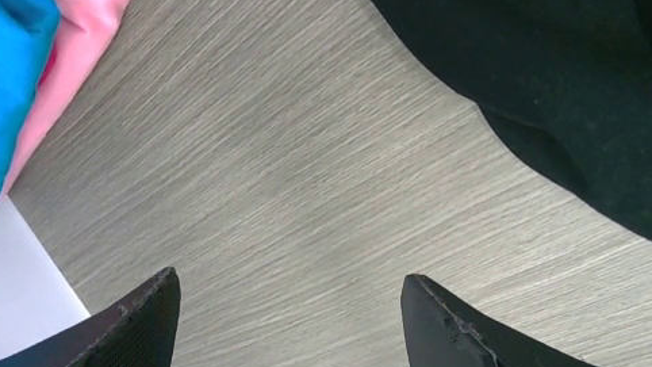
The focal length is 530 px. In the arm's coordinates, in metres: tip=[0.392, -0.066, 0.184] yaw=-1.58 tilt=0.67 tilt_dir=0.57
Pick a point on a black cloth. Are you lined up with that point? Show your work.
Black cloth: at (574, 10)
Spot straight below the gripper: (416, 157)
Offset right in the image ≈ 0.067 m
Offset up in the image ≈ 0.076 m
Image right, in the arm's axes = (cos(yaw), sin(yaw)) = (cos(-1.58), sin(-1.58)) = (-0.009, -1.000)
Image up, in the arm's axes = (-sin(yaw), cos(yaw)) = (1.000, -0.009)
Move = offset right × image right + offset up × image up = 0.067 × (-0.009, -1.000) + 0.076 × (1.000, -0.009) = (0.075, -0.068) m
Target = tip + move = (0.392, -0.066) + (0.075, -0.068) = (0.467, -0.134) m
Distance to move = √(0.075² + (-0.068)²) = 0.101 m
Lined up (within 0.02 m)? 0.101 ≥ 0.02, so no
